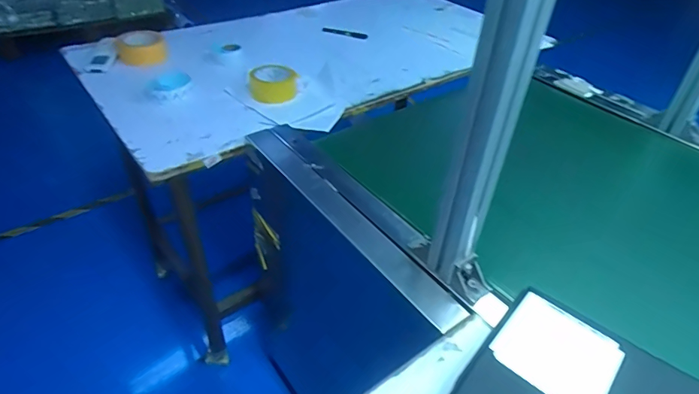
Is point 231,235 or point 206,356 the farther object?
point 231,235

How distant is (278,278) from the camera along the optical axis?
1.284 meters

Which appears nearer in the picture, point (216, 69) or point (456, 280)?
point (456, 280)

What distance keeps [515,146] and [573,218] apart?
20.6cm

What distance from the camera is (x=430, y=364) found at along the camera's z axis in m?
0.489

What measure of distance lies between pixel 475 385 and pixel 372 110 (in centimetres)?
66.9

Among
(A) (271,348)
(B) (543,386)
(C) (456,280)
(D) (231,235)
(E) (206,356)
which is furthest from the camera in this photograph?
(D) (231,235)

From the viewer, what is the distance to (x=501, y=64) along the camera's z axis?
1.301ft

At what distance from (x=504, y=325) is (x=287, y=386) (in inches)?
44.84

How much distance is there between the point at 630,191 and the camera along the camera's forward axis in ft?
3.113

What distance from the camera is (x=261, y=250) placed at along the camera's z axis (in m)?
0.998

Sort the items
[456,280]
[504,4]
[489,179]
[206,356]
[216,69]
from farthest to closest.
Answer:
[206,356] > [216,69] > [456,280] > [489,179] > [504,4]

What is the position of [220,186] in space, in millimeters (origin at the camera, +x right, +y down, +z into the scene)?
(-439, -35, 1528)

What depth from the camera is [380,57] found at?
4.512ft

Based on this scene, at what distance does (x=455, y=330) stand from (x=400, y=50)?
1060 millimetres

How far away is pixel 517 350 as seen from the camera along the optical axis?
0.460 meters

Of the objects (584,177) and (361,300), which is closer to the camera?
(584,177)

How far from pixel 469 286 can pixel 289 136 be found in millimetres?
468

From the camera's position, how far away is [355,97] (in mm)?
1081

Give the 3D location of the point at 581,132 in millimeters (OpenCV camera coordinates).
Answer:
(490, -136, 948)

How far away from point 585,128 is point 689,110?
180mm

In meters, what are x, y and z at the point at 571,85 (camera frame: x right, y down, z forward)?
(0.527, -0.265, 1.066)

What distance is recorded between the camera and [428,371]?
0.486m
